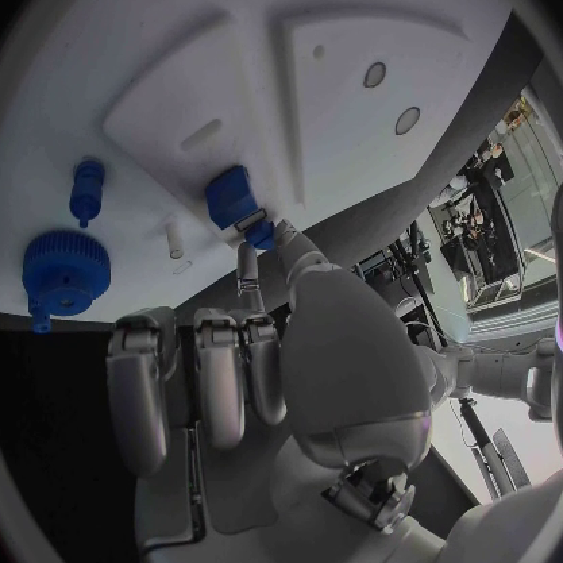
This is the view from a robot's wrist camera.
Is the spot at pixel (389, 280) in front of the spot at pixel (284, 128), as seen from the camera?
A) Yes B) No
B)
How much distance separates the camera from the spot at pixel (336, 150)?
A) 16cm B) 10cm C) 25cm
B)
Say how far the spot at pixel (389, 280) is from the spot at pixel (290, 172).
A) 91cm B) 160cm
B)
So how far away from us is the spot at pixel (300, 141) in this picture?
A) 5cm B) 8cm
B)
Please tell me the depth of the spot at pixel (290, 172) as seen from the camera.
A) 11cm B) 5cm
A)
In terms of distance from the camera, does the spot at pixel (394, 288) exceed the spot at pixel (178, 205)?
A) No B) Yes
B)
